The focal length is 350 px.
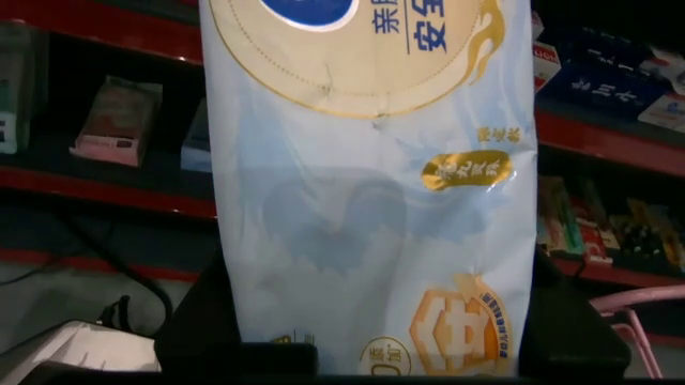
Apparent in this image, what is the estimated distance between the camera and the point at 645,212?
39.20 inches

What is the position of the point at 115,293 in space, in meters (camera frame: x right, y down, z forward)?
(-0.666, 0.287, 1.035)

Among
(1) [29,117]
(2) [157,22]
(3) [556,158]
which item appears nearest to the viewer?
(2) [157,22]

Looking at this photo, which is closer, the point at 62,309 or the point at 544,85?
the point at 544,85

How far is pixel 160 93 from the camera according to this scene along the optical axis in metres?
0.80

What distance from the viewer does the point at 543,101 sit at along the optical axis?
1.461ft

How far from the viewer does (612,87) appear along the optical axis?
445 millimetres

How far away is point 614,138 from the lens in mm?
462

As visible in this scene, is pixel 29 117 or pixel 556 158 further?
pixel 556 158

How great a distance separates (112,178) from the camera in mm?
706

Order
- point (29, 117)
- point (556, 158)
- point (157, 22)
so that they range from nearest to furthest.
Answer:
point (157, 22)
point (29, 117)
point (556, 158)

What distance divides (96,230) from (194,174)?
529 millimetres

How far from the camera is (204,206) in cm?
74.8

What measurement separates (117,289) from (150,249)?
5.78 inches

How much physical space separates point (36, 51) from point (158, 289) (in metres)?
0.69

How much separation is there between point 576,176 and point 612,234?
0.18 m

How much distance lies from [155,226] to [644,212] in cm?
146.4

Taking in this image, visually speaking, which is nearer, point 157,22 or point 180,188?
point 157,22

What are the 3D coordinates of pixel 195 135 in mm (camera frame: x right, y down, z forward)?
(-310, -134, 751)

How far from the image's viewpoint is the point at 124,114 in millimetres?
737

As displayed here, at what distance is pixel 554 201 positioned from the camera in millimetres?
913

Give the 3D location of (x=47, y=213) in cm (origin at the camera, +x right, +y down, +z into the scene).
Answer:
(-86.7, 4.7, 103.4)

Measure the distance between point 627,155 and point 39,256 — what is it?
4.565ft
